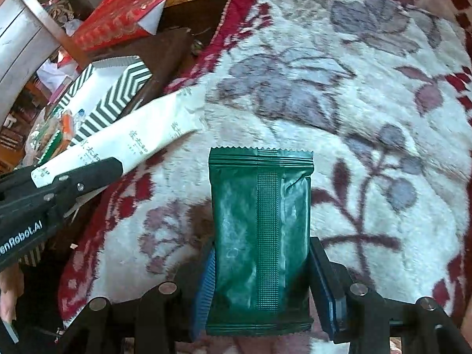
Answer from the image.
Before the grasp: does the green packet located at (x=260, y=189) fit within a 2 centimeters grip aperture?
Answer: No
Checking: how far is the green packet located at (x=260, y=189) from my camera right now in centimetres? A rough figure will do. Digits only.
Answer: 11
